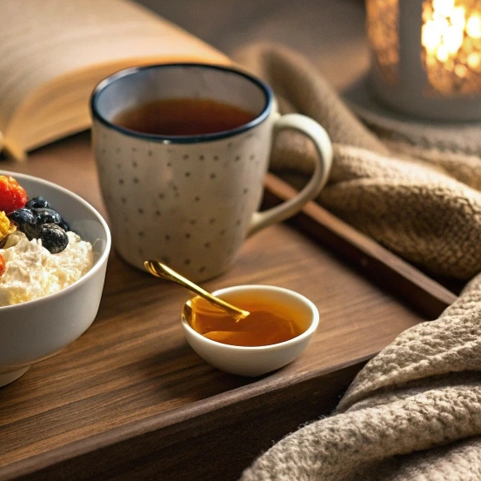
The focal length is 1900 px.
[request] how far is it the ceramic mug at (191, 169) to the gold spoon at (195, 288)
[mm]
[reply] 66 mm.
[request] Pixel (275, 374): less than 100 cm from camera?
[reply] Yes.
